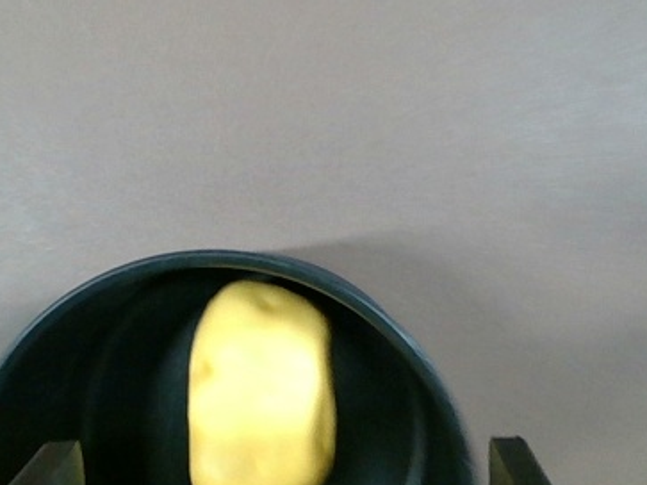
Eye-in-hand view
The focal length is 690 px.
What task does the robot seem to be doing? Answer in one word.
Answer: Grasping
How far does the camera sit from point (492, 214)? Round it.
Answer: 30 centimetres.
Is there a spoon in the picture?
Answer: No, there isn't.
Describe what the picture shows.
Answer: A yellow, potato-like object sits inside a dark round container on a plain grey surface, with the tips of a gripper at the bottom edge.
